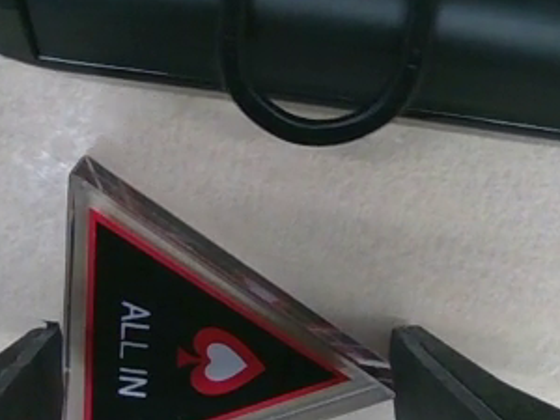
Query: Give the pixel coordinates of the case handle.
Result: (x=333, y=40)
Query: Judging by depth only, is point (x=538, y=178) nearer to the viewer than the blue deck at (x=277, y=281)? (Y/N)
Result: no blue deck in view
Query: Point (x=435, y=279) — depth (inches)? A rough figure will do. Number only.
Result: 6
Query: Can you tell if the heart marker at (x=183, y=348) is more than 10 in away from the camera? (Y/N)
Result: N
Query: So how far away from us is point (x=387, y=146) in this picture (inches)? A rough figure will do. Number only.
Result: 6
